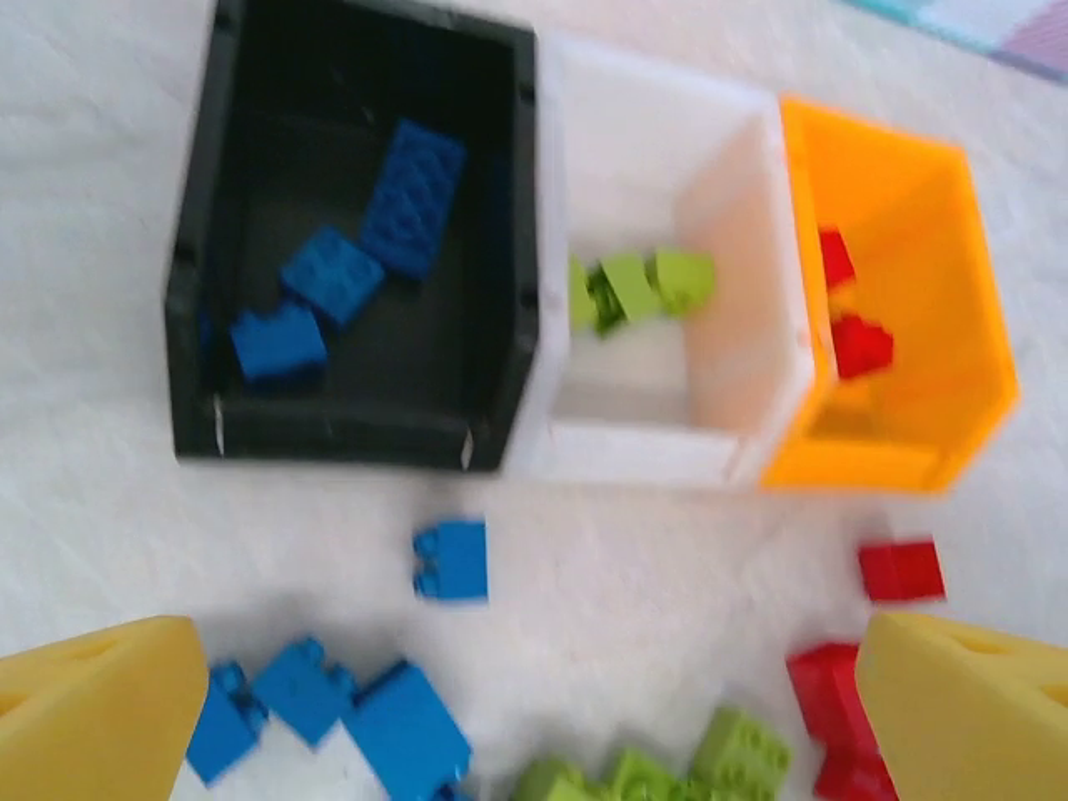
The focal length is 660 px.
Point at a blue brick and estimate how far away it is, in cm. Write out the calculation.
Position in the image: (309, 696)
Edges: (275, 659), (339, 717)
Span in pixels = √((339 − 275)² + (717 − 659)²) = 86 px
Real span ≈ 3.0 cm
Distance from the camera = focal length × real span / span in pixels = 660 × 3.0 / 86 = 23.0 cm
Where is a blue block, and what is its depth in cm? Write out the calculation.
Position in the image: (406, 217)
Edges: (376, 186), (447, 212)
Span in pixels = √((447 − 376)² + (212 − 186)²) = 76 px
Real span ≈ 3.3 cm
Distance from the camera = focal length × real span / span in pixels = 660 × 3.3 / 76 = 28.7 cm
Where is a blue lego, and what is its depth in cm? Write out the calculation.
Position in the image: (331, 274)
Edges: (299, 250), (366, 302)
Span in pixels = √((366 − 299)² + (302 − 250)²) = 85 px
Real span ≈ 3.5 cm
Distance from the camera = focal length × real span / span in pixels = 660 × 3.5 / 85 = 27.2 cm
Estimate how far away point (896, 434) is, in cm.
36.3
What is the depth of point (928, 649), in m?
0.08
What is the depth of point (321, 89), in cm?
28.9
